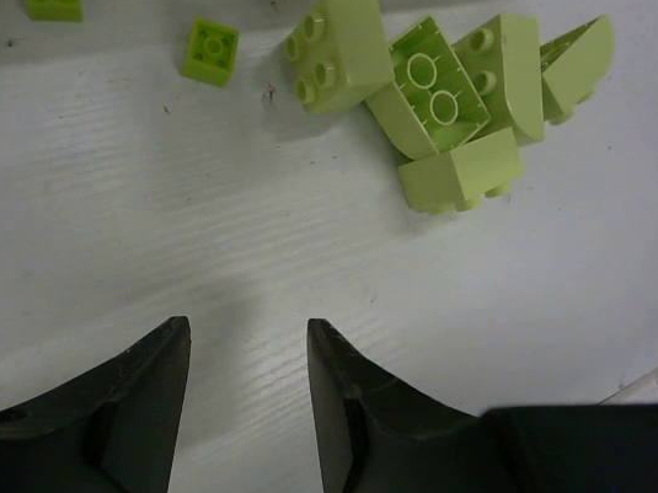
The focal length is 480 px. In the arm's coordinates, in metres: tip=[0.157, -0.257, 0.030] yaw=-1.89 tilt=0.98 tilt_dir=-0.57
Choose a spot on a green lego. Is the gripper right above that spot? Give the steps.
Green lego: pixel (431, 110)
Going straight down, the gripper lands at: (232, 324)
Offset right in the image: about 0.070 m
Offset up in the image: about 0.079 m
Image right, in the arm's axes = (cos(yaw), sin(yaw)) = (cos(-1.89), sin(-1.89)) = (-0.314, -0.949)
Image up, in the arm's axes = (-sin(yaw), cos(yaw)) = (0.949, -0.314)
Move = offset right * image right + offset up * image up = 0.070 * (-0.314, -0.949) + 0.079 * (0.949, -0.314) = (0.053, -0.091) m
Goal = tip + move = (0.157, -0.257) + (0.053, -0.091) = (0.210, -0.348) m
Length of the move = sqrt(0.053^2 + (-0.091)^2) = 0.105 m
Lined up (within 0.02 m)? 0.105 >= 0.02, so no
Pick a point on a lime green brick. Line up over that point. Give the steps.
Lime green brick: pixel (498, 54)
Going straight down, the gripper lands at: (232, 324)
Offset right in the image: about 0.094 m
Offset up in the image: about 0.100 m
Image right, in the arm's axes = (cos(yaw), sin(yaw)) = (cos(-1.89), sin(-1.89)) = (-0.314, -0.949)
Image up, in the arm's axes = (-sin(yaw), cos(yaw)) = (0.949, -0.314)
Move = offset right * image right + offset up * image up = 0.094 * (-0.314, -0.949) + 0.100 * (0.949, -0.314) = (0.065, -0.121) m
Goal = tip + move = (0.157, -0.257) + (0.065, -0.121) = (0.222, -0.378) m
Length of the move = sqrt(0.065^2 + (-0.121)^2) = 0.137 m
Lined up to begin with (within 0.02 m)? 0.137 >= 0.02, so no
